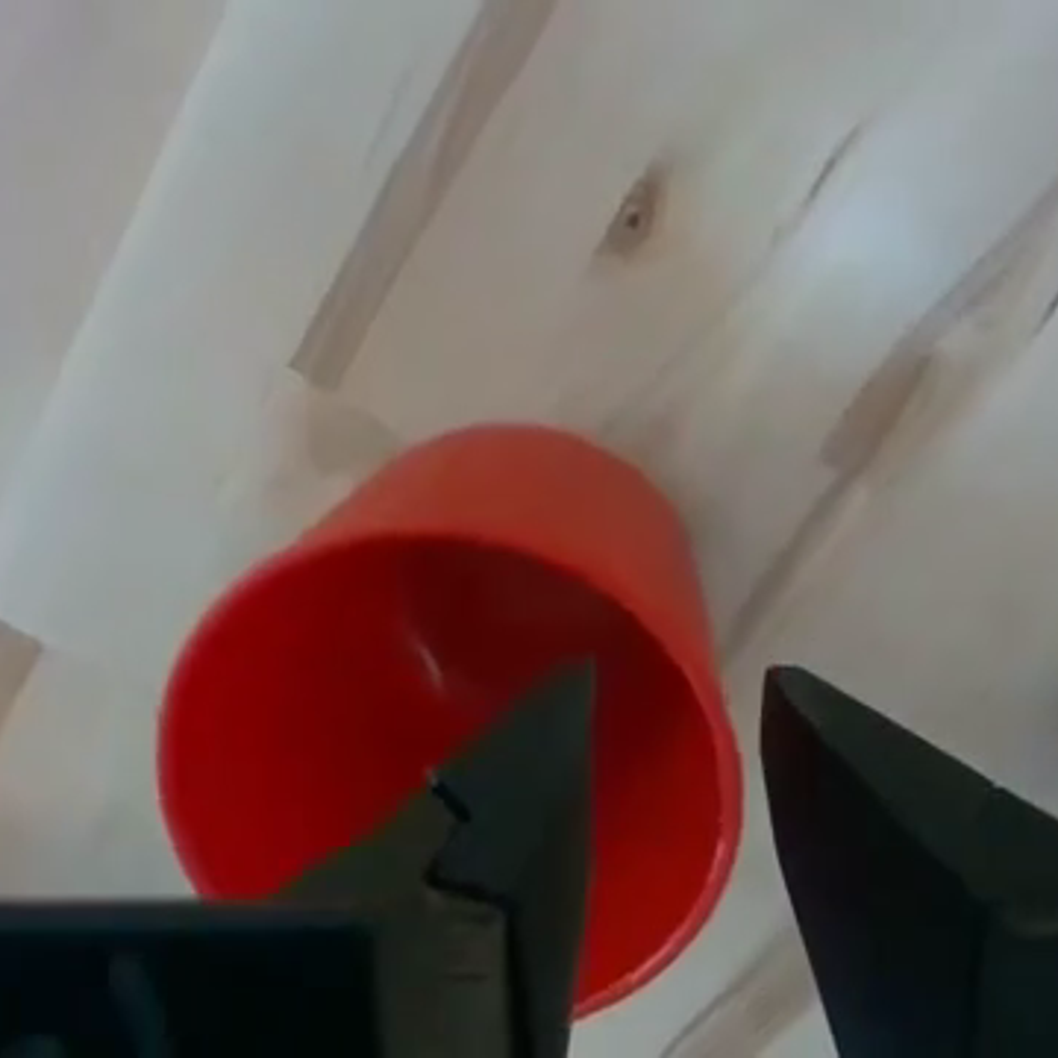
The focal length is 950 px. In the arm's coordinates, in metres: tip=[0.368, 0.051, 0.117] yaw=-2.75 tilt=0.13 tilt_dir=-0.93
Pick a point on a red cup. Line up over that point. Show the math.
Red cup: at (307, 715)
Going straight down, the gripper lands at: (673, 647)
Error right in the image: about -0.066 m
Error up in the image: about -0.030 m
Image right, in the arm's axes = (cos(yaw), sin(yaw)) = (cos(-2.75), sin(-2.75)) = (-0.924, -0.382)
Image up, in the arm's axes = (-sin(yaw), cos(yaw)) = (0.382, -0.924)
Move = error right * image right + error up * image up = -0.066 * (-0.924, -0.382) + (-0.030) * (0.382, -0.924) = (0.050, 0.053) m
Target = tip + move = (0.368, 0.051) + (0.050, 0.053) = (0.418, 0.104) m
Length of the move = sqrt(0.050^2 + 0.053^2) = 0.073 m
Lined up before the move (within 0.02 m)? 0.073 >= 0.02, so no
